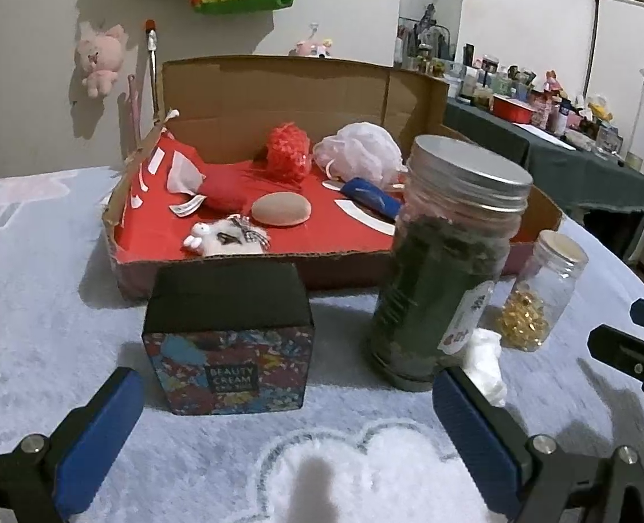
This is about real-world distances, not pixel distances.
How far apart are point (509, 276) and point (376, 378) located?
0.592ft

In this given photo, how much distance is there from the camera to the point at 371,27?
3.667ft

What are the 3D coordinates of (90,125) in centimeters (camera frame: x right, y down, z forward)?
(-85.2, -52.0, 103.4)

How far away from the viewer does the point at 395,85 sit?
0.42m

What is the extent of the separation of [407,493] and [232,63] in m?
0.43

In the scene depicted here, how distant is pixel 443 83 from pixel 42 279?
1.619ft

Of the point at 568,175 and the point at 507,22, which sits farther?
the point at 507,22

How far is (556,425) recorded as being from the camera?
16.6cm

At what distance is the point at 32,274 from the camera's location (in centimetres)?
21.2

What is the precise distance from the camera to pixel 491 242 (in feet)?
0.44

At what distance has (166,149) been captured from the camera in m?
0.35

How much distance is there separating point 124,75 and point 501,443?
1.36 metres

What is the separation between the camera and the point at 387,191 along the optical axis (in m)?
0.41

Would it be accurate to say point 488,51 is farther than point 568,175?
Yes

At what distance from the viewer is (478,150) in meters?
0.15

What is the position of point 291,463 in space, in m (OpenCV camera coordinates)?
(-0.012, 0.094, 0.144)

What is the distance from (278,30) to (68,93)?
80.8 centimetres

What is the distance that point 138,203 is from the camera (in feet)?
0.83

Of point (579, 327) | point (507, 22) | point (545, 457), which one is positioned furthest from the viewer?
point (507, 22)

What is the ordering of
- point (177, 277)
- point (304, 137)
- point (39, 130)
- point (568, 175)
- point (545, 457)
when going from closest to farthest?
point (545, 457) < point (177, 277) < point (304, 137) < point (568, 175) < point (39, 130)

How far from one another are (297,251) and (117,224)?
136 mm

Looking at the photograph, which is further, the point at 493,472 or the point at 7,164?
the point at 7,164

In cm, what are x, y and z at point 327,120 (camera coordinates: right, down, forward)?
(1.0, -18.1, 42.6)
